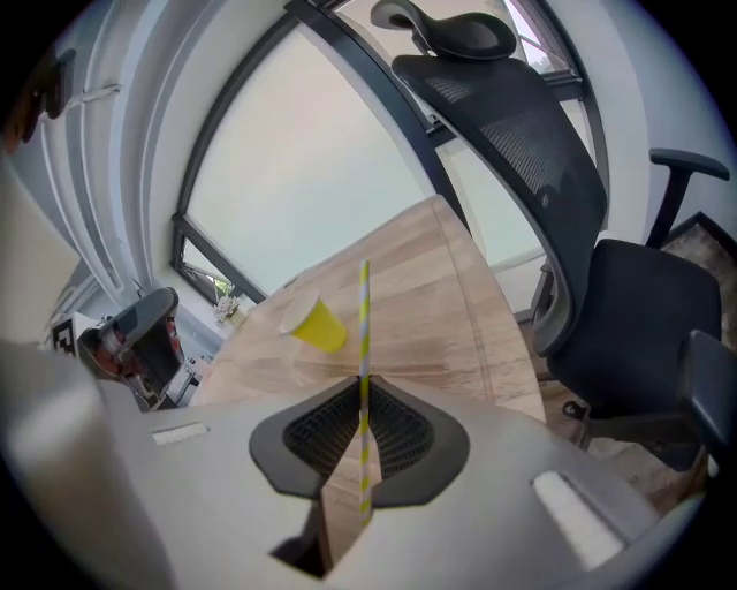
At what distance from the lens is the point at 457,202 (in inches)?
25.66

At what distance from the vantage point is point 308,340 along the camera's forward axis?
21.2 cm

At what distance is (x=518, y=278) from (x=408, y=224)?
2.605ft

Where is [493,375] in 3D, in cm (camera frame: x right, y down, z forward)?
(9.4, 6.3, 10.6)

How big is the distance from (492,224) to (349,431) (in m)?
1.013

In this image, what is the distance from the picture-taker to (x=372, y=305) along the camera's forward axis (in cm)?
26.4

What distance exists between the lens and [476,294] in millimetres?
165

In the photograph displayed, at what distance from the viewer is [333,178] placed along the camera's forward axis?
76.4 cm

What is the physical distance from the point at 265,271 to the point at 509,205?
1.672 meters

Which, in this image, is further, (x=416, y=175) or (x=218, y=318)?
(x=218, y=318)

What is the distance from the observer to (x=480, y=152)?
0.133 m

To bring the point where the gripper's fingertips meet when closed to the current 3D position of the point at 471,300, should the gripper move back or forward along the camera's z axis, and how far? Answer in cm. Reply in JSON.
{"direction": "forward", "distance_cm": 5.8}

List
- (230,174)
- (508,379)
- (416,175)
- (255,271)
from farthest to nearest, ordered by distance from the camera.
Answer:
(255,271), (230,174), (416,175), (508,379)

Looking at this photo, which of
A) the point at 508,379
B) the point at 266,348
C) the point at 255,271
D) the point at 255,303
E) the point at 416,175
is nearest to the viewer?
the point at 508,379

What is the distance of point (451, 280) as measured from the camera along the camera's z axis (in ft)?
0.654

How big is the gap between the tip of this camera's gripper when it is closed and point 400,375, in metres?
0.069

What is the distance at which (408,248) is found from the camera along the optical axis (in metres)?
0.322

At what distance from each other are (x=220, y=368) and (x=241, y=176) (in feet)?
3.429

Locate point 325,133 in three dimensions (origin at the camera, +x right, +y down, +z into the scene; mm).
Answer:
(-198, -722, 620)

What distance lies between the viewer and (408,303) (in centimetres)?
22.0

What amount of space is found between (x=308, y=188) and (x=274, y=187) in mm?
213

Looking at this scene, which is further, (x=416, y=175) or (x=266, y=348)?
(x=416, y=175)

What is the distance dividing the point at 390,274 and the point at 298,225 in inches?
35.48

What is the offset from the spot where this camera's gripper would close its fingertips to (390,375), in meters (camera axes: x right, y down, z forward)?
(0.029, 0.031, 0.056)

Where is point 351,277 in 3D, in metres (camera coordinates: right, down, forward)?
(-0.038, -0.031, 0.389)

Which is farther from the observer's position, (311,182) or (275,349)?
(311,182)

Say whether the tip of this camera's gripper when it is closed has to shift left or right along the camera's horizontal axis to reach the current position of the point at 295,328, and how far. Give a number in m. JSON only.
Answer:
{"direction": "left", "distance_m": 0.079}
